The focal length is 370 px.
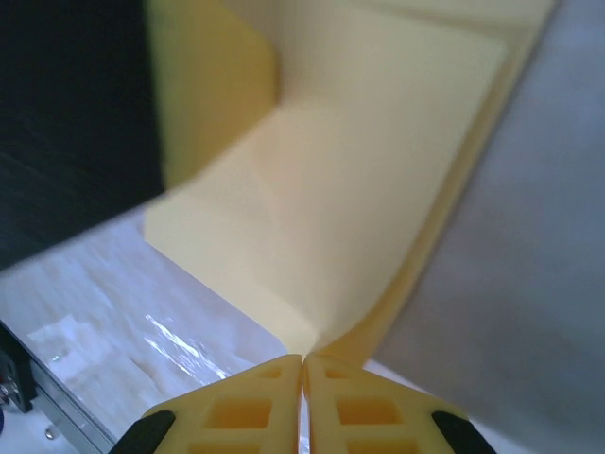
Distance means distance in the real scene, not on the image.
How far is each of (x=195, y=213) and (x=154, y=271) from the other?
40 millimetres

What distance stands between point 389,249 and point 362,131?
27 mm

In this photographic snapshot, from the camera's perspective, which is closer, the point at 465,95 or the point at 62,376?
the point at 465,95

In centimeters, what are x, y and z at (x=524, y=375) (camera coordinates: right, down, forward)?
(4.6, 3.0, 7.7)

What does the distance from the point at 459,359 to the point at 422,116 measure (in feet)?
0.18

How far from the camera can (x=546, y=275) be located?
2.72 inches

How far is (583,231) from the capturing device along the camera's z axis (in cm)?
6.4

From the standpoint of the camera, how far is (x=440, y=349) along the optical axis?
0.09 meters

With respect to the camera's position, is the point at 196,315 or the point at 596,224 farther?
the point at 196,315

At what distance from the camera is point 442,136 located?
0.235 feet

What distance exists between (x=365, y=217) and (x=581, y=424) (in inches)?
2.37

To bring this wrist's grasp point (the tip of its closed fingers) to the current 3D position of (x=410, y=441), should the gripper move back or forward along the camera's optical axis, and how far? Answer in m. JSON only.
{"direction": "back", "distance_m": 0.037}

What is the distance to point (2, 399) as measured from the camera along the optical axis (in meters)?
0.32

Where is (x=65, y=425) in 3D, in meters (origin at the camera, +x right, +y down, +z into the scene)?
(-0.178, 0.145, 0.275)

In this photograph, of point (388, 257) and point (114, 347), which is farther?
point (114, 347)

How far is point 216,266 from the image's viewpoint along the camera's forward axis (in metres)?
0.12

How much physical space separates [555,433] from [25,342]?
12.58 inches

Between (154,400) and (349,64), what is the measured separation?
175 millimetres

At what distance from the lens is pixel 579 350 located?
7.0cm

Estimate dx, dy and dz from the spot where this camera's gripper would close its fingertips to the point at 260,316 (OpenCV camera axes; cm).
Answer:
(-1.4, -0.9, 2.3)

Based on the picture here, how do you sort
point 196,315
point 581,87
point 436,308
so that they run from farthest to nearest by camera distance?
point 196,315 → point 436,308 → point 581,87

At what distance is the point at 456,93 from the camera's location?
0.07 meters

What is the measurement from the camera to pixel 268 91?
0.09 metres

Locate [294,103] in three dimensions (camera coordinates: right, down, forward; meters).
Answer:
(-0.002, -0.030, 0.087)

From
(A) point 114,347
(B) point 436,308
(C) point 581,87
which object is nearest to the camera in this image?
(C) point 581,87

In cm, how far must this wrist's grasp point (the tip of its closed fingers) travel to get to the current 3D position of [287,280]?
2.5

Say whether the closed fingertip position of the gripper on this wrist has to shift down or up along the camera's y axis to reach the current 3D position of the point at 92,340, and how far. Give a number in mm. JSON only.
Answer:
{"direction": "down", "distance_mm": 23}
